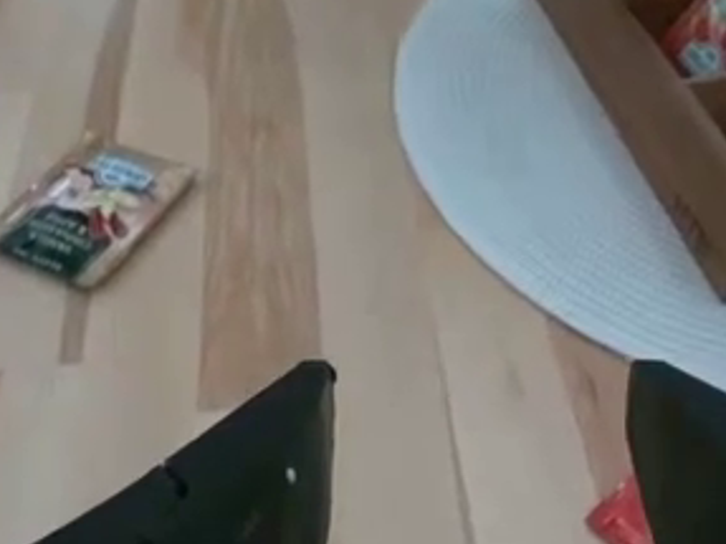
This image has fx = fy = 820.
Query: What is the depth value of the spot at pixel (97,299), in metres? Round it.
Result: around 0.33 metres
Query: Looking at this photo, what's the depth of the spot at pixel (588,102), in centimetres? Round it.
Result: around 40 centimetres
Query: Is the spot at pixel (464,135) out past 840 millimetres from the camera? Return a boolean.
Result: false
